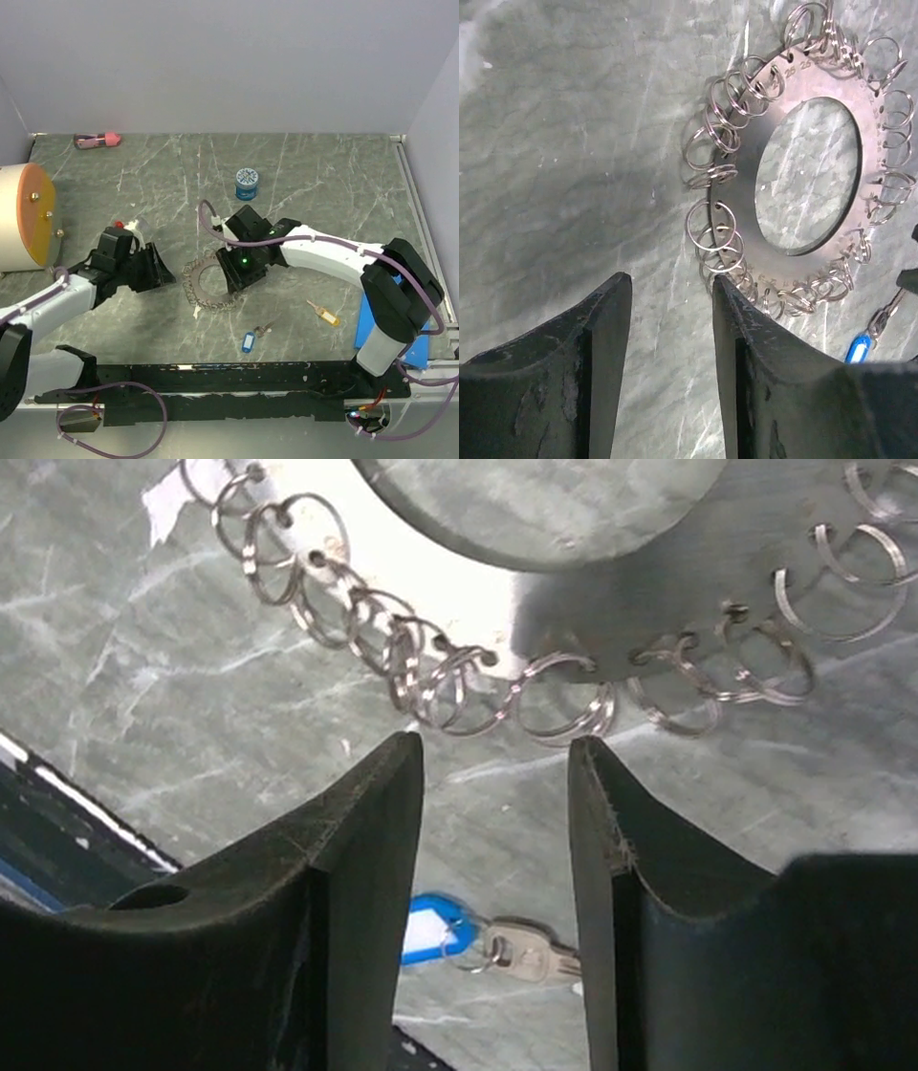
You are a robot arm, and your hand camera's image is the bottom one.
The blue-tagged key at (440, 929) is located 10.8 centimeters from the end effector's fingertips.
